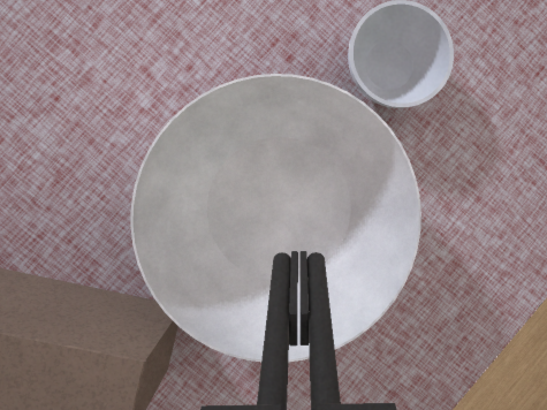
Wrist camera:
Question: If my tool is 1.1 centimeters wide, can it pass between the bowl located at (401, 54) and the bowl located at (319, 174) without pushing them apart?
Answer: Yep.

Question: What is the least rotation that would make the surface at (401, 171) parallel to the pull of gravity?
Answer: 12 degrees.

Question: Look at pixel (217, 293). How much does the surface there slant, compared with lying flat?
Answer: 52 degrees.

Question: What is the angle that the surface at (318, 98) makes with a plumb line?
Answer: 22 degrees.

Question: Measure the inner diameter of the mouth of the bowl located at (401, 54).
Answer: 7.5 centimeters.

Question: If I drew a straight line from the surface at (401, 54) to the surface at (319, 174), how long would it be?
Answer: 12.4 centimeters.

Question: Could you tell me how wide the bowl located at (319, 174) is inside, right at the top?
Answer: 19.3 centimeters.

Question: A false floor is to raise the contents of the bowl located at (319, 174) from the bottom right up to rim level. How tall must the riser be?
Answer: 6.6 centimeters.

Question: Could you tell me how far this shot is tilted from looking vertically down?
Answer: 6 degrees.

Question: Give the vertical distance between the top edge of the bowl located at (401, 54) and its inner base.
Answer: 3.7 centimeters.

